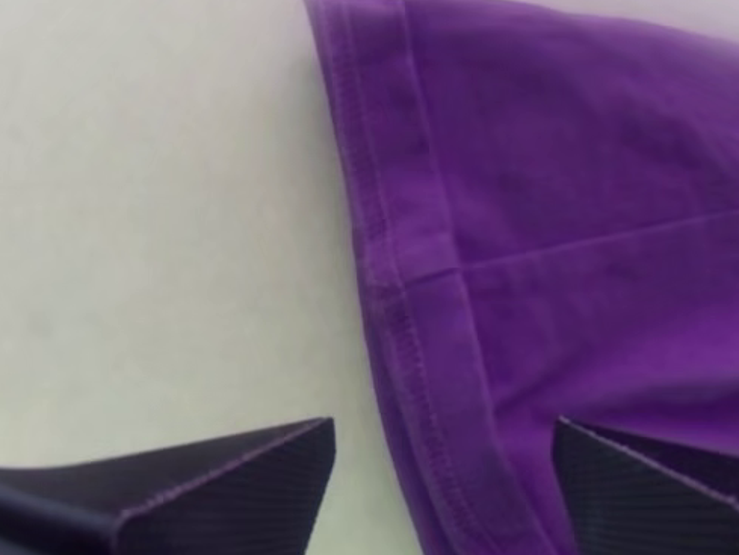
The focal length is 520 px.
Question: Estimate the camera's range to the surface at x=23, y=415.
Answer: 13.2 cm

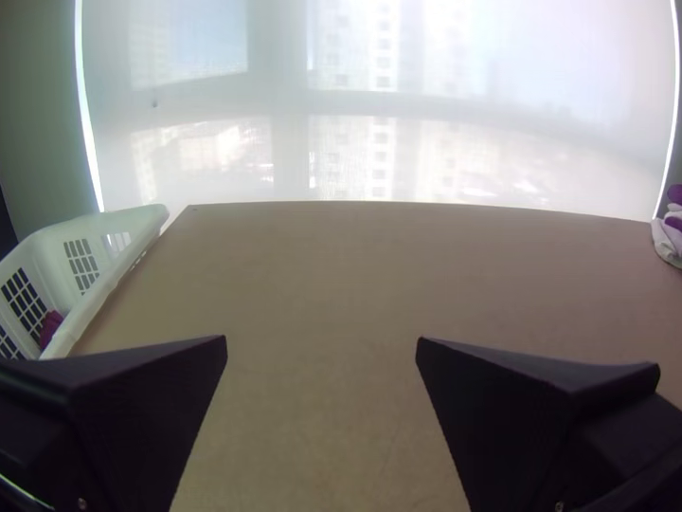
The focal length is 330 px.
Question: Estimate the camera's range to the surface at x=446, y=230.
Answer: 48.0 cm

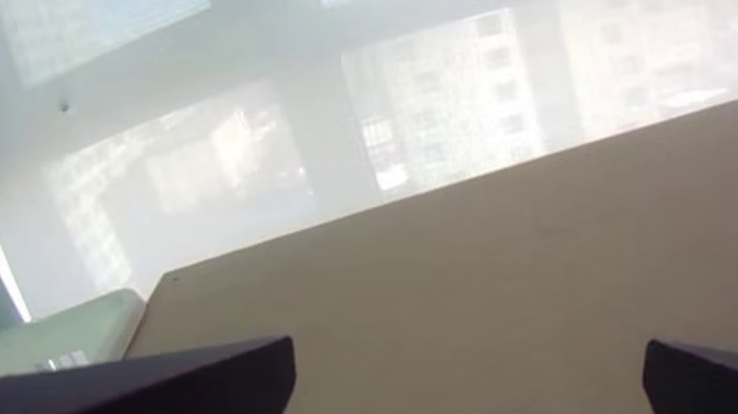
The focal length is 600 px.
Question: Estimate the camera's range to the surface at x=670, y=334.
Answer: 25.4 cm

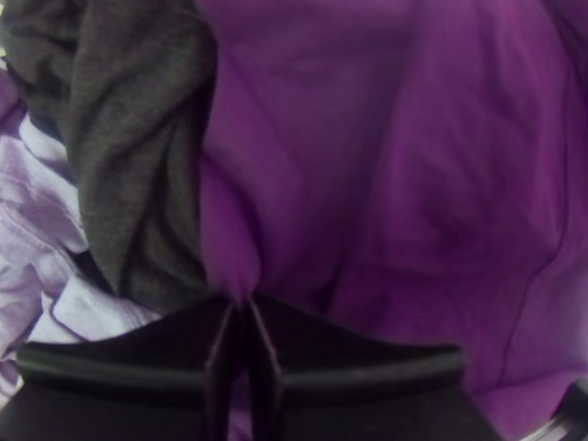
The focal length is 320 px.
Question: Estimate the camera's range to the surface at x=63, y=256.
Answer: 11.7 cm

